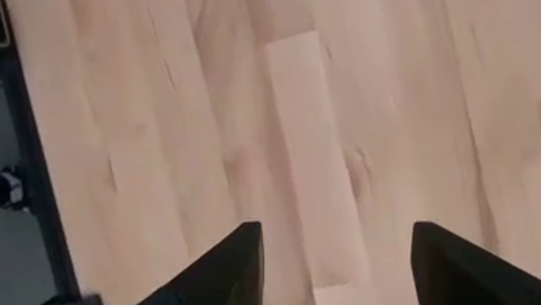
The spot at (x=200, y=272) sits 79 mm from the camera.
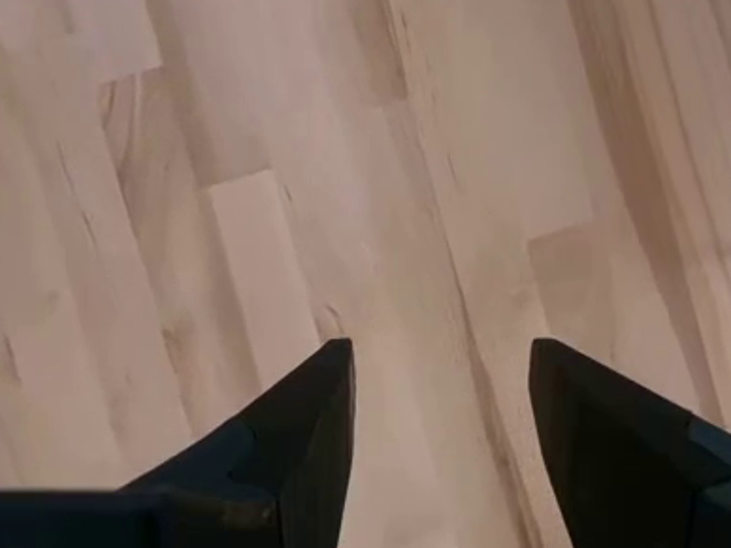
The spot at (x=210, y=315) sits 380 mm from the camera.
